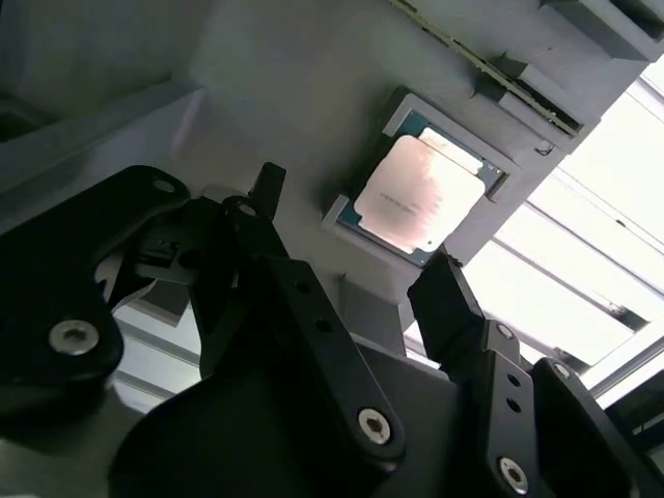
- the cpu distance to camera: 16.7 cm
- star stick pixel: can't see any star stick
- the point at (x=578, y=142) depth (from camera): 14.8 cm
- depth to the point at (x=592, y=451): 8.5 cm
